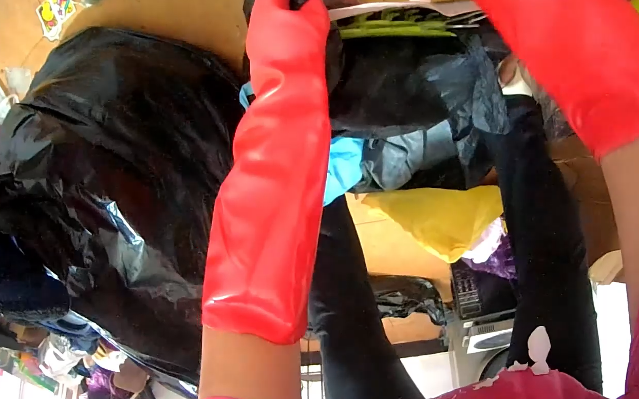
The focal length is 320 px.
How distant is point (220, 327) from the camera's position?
0.795 feet

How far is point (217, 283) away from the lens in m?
0.26

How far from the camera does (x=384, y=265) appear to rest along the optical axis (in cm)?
124.8

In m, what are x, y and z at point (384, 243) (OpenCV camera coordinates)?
(0.251, 0.172, 1.200)

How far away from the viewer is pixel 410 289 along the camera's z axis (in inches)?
48.95

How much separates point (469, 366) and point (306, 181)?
1310mm

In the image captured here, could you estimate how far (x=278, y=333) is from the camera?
24.0 centimetres

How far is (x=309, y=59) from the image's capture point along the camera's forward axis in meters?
0.28

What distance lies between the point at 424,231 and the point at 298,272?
526mm

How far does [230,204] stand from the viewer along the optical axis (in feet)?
0.90

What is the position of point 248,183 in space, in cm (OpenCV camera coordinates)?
(-6.2, -1.4, 27.5)

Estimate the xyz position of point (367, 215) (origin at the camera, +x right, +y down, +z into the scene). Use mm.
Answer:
(139, 46, 916)

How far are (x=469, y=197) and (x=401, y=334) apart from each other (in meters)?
1.48

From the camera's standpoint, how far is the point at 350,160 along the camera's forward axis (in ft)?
1.89

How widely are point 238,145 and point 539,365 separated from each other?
326 millimetres

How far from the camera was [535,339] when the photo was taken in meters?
0.19
